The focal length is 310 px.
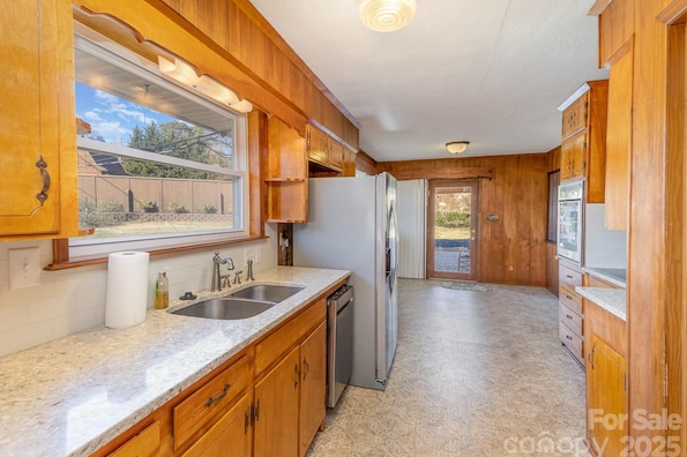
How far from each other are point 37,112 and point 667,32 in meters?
2.05

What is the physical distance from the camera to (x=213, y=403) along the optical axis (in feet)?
3.23

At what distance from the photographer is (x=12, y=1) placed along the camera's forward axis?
0.73 m

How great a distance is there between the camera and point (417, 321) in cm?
397

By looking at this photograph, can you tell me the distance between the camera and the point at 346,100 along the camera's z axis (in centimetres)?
302

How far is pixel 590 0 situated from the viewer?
165 centimetres

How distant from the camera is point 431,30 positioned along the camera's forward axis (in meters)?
1.89

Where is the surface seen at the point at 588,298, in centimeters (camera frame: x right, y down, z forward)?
(138, 39, 177)

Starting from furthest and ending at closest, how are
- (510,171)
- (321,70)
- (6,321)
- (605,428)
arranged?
1. (510,171)
2. (321,70)
3. (605,428)
4. (6,321)

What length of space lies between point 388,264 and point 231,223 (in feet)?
4.32

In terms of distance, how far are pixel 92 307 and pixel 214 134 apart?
1.37 meters

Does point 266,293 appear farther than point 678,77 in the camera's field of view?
Yes

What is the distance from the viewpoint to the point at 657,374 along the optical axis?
1201 mm

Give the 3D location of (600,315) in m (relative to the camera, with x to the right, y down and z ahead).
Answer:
(1.40, 0.48, 1.72)

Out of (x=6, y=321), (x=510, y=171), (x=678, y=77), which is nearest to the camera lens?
(x=6, y=321)

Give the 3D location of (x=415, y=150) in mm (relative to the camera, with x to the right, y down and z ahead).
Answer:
(1244, -1356, 5448)

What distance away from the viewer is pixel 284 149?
8.10 feet

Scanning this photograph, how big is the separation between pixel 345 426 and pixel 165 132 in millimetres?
2149

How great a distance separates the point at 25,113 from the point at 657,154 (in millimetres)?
2023

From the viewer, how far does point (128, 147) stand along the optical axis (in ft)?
5.05

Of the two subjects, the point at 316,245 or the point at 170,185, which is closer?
the point at 170,185

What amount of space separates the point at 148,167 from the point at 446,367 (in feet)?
9.08

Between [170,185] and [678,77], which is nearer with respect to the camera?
[678,77]
